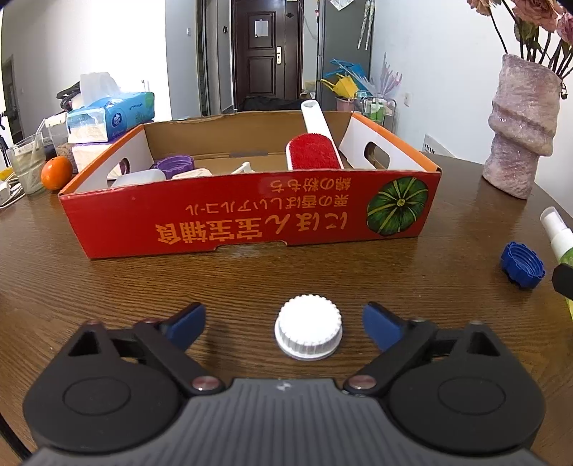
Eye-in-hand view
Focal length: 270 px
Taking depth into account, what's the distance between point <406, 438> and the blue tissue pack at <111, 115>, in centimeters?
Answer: 43.3 centimeters
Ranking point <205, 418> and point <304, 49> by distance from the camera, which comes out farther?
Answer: point <304, 49>
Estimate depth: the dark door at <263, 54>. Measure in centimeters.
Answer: 363.5 centimeters
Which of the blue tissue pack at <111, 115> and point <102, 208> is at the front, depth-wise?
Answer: point <102, 208>
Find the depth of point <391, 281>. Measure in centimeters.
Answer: 19.5 centimeters
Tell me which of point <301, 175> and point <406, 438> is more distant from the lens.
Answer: point <301, 175>
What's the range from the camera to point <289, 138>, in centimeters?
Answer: 38.4 centimeters
